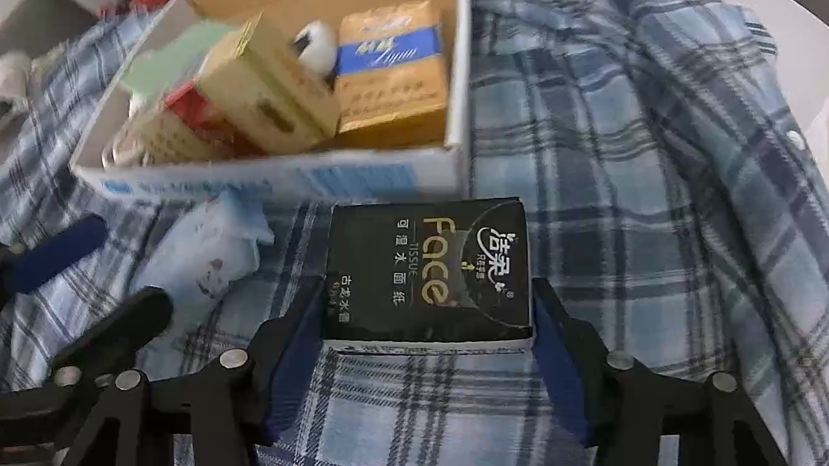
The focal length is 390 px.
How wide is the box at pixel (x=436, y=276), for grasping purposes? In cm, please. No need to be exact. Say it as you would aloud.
Six centimetres
